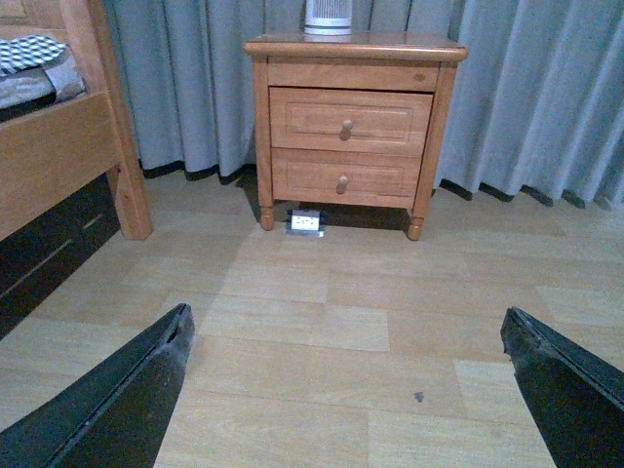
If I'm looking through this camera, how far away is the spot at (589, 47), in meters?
About 1.052 m.

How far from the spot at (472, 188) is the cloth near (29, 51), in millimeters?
About 1207 mm.

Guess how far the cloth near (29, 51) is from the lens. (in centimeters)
About 71.9 cm.

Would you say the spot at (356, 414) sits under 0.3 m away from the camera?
No.

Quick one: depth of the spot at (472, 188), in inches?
About 50.3 in.

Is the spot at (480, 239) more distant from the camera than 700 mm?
Yes.

